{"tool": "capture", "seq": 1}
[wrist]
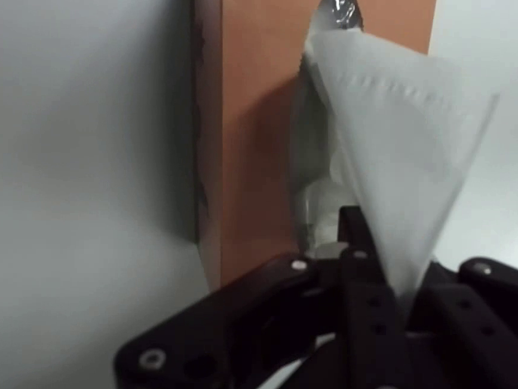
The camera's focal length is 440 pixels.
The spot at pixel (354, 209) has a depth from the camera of 160 millimetres.
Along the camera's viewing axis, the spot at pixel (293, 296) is 115 millimetres out.
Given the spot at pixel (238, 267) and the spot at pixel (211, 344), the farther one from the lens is the spot at pixel (238, 267).
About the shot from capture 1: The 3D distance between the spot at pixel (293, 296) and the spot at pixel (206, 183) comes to 177 millimetres.
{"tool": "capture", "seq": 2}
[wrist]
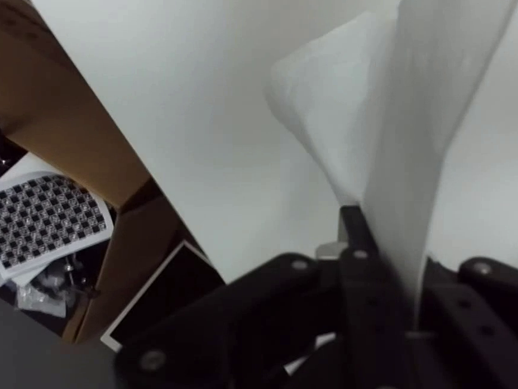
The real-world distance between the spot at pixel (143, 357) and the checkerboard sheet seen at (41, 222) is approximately 1023 millimetres.
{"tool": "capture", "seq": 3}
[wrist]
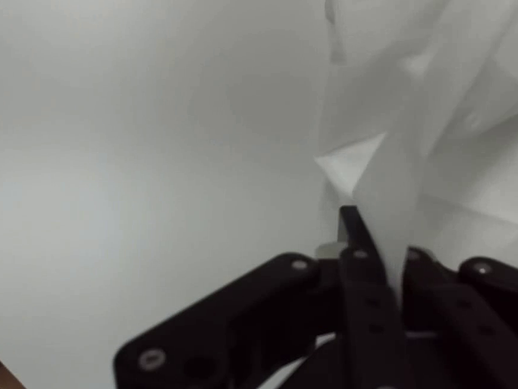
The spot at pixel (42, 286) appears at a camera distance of 290 millimetres.
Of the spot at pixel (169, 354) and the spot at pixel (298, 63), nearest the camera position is the spot at pixel (169, 354).
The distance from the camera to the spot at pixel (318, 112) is 191 millimetres.
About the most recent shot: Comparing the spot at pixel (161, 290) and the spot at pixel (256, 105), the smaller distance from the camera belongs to the spot at pixel (256, 105).
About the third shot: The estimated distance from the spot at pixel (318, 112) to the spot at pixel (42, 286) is 215 millimetres.
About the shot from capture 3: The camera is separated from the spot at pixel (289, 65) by 190 millimetres.
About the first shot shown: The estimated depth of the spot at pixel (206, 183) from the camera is 283 millimetres.
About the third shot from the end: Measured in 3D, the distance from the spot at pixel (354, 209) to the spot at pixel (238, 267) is 106 millimetres.
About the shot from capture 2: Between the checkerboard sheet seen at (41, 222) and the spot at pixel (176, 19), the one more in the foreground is the spot at pixel (176, 19).
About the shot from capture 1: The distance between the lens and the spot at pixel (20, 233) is 331 millimetres.
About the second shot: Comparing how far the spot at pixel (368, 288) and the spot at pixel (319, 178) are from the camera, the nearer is the spot at pixel (368, 288).
